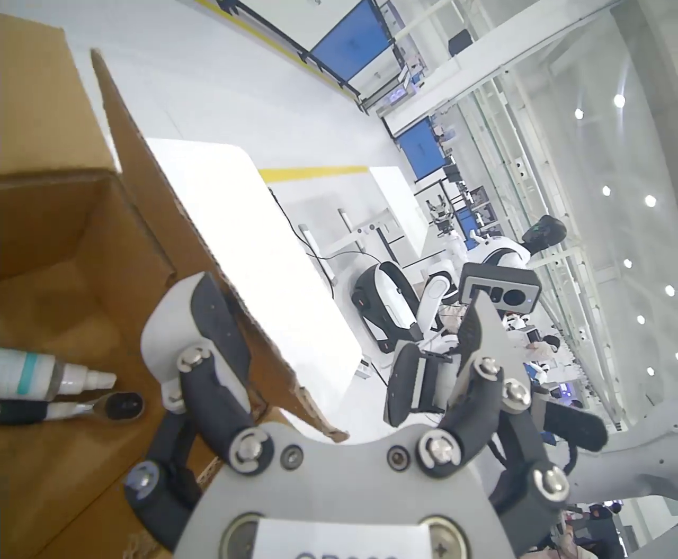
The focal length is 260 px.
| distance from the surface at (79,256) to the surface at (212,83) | 1.97 m |
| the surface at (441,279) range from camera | 1.86 m |
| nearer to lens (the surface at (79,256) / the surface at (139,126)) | the surface at (79,256) |
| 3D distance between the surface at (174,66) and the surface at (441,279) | 2.18 m |
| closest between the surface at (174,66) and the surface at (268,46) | the surface at (174,66) |
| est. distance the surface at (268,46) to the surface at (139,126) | 2.29 m |
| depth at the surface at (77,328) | 0.24 m |
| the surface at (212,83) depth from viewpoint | 1.61 m |
